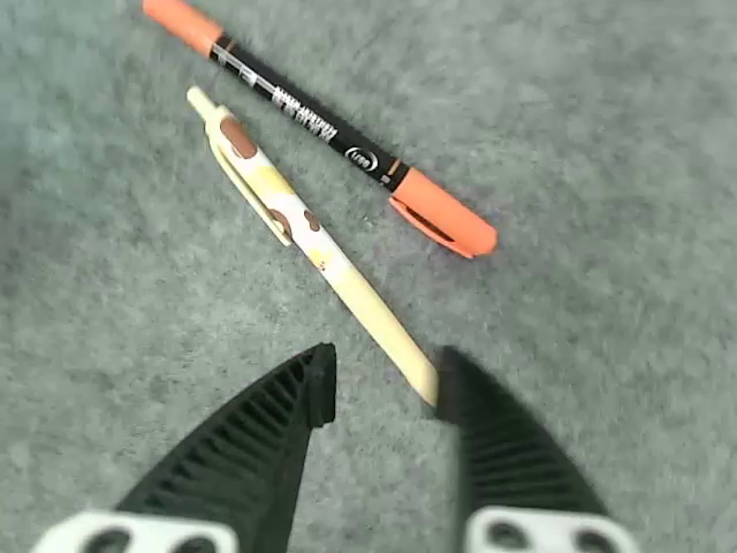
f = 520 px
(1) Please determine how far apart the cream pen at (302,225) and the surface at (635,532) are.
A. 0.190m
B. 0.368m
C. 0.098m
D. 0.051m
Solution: A
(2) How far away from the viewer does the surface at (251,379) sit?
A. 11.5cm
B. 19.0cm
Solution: B
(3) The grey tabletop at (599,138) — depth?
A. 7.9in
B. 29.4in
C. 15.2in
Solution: A
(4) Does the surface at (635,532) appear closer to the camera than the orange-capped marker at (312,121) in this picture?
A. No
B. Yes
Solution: A
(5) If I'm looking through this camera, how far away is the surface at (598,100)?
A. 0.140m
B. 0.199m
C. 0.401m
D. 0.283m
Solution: B
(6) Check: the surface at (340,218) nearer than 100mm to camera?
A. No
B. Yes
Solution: A
